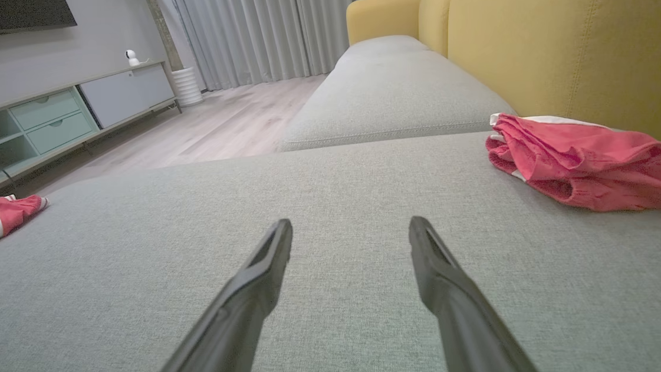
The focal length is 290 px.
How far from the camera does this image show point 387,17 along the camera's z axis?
8.302ft

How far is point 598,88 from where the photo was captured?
467mm

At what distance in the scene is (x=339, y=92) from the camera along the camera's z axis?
86.7 centimetres

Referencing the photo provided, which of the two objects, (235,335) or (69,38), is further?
(69,38)

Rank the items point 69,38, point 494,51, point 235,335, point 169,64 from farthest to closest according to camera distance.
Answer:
1. point 169,64
2. point 69,38
3. point 494,51
4. point 235,335

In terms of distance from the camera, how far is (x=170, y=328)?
21.6cm

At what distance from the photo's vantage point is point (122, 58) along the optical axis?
9.235 ft

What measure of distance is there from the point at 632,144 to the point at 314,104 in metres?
0.701

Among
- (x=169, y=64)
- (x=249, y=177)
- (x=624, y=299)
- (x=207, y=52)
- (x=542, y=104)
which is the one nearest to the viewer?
(x=624, y=299)

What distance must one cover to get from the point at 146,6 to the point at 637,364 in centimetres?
411.5

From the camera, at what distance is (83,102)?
2.058 meters

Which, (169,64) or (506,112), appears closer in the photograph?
(506,112)

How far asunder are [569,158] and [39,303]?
49.4cm

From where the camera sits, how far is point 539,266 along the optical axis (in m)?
0.198

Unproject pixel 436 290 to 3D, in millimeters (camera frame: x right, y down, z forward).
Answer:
(29, 29, 77)

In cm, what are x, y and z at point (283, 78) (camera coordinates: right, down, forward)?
(-59.5, -138.0, 386.9)

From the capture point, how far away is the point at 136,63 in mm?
2726

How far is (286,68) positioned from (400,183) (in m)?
3.827

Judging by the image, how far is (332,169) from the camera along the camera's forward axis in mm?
383

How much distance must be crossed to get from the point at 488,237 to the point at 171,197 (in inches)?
15.03

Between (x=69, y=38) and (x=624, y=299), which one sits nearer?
(x=624, y=299)

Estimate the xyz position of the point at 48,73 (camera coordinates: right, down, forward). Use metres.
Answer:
(-2.051, -0.815, 2.167)

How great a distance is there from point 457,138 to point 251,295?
425 mm
